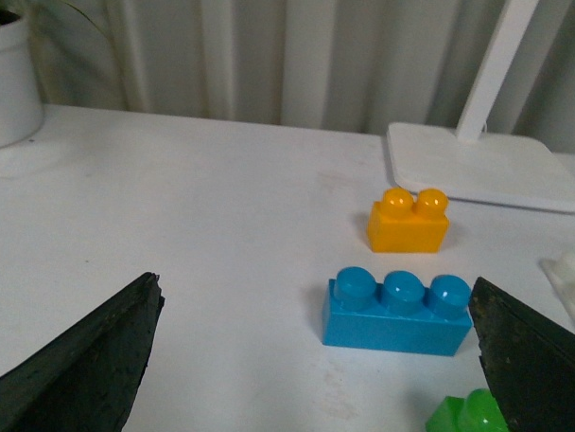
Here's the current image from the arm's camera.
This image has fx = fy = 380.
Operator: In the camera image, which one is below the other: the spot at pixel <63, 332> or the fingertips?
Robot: the spot at pixel <63, 332>
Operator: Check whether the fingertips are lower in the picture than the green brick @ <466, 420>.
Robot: no
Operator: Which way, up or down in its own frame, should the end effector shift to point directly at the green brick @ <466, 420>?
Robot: down
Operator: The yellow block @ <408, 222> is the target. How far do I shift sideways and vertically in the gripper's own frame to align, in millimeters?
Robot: 108 mm to the right; 106 mm down
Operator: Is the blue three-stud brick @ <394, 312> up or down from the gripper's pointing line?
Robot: down
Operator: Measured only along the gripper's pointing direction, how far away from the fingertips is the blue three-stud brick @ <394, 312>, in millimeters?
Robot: 107 mm
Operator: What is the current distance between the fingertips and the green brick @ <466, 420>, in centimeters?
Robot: 14.7 cm
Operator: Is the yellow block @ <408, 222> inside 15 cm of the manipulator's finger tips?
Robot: no
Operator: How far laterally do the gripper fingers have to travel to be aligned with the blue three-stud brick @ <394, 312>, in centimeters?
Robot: 6.9 cm to the right
